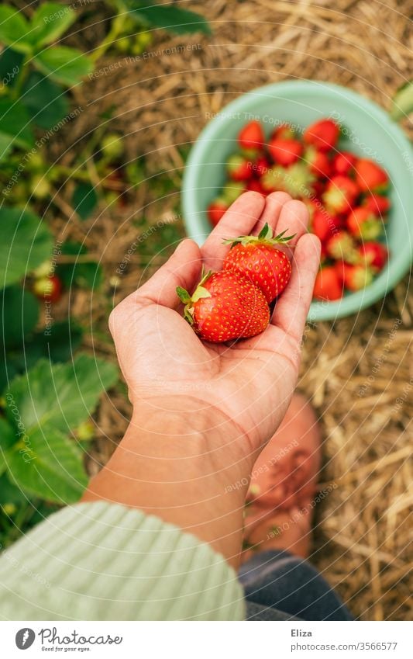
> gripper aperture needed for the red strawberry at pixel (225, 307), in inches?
1.5
